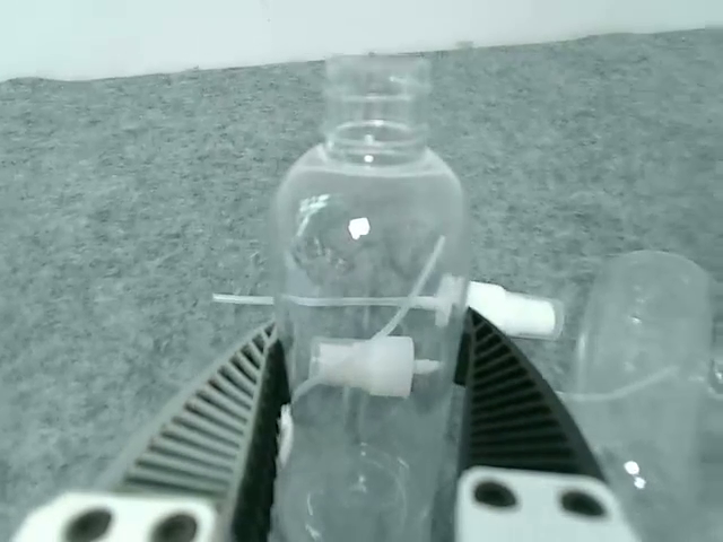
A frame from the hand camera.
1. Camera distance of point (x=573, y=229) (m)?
Around 0.242m.
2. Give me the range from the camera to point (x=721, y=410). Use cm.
Approximately 18.3cm.
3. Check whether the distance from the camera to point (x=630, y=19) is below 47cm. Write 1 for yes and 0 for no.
1
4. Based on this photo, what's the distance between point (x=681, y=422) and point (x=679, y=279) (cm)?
~6.5cm
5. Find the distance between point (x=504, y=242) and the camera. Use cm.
It's about 23.5cm away.
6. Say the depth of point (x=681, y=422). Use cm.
It's 17.9cm away.
